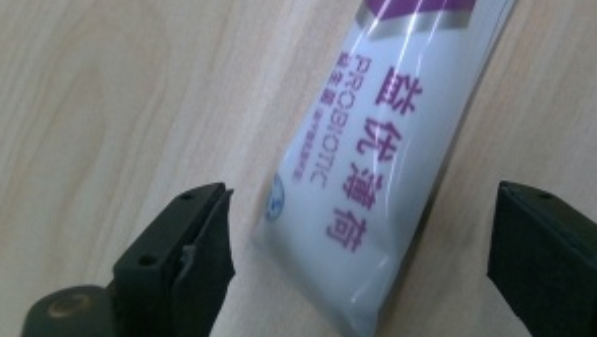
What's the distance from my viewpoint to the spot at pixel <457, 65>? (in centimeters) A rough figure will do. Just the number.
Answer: 9
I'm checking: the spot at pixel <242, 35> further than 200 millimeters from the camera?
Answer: No
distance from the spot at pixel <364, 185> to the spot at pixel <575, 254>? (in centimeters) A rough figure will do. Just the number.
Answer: 4
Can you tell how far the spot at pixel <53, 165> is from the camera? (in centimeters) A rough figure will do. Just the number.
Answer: 14
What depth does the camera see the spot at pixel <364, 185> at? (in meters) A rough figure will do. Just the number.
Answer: 0.09
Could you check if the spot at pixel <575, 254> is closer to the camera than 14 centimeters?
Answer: Yes
